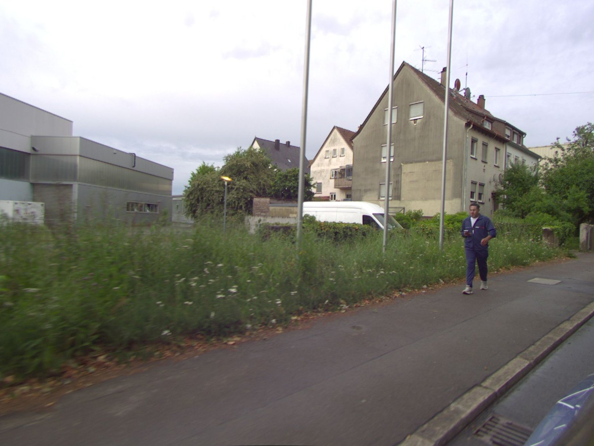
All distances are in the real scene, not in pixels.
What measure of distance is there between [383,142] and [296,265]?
2500 centimetres

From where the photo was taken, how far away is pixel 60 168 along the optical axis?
36.7m

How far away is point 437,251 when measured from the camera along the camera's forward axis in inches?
404

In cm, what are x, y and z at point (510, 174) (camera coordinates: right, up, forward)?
(1409, 310, 2541)

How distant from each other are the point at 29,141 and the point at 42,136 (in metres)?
1.41

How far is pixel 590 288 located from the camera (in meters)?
8.07

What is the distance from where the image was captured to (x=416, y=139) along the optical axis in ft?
92.3

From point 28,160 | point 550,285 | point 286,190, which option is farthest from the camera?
point 28,160

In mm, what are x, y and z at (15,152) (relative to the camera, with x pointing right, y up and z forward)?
(-28040, 6771, 34869)

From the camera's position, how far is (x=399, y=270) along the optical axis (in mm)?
7578

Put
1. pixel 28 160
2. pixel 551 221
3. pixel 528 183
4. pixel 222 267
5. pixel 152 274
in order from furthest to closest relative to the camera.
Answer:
pixel 28 160 → pixel 528 183 → pixel 551 221 → pixel 222 267 → pixel 152 274

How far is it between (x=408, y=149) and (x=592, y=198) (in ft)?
35.6

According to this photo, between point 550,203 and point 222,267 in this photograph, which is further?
point 550,203

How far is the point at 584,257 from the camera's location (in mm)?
15471

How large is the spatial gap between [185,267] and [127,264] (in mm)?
956

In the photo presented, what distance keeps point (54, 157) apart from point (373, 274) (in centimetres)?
4047

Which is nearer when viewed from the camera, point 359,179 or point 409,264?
point 409,264

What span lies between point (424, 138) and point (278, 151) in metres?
32.3

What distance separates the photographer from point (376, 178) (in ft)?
96.4

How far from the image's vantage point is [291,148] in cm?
6012

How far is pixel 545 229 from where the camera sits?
54.8 feet

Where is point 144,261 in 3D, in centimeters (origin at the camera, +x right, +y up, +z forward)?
(-222, -54, 522)
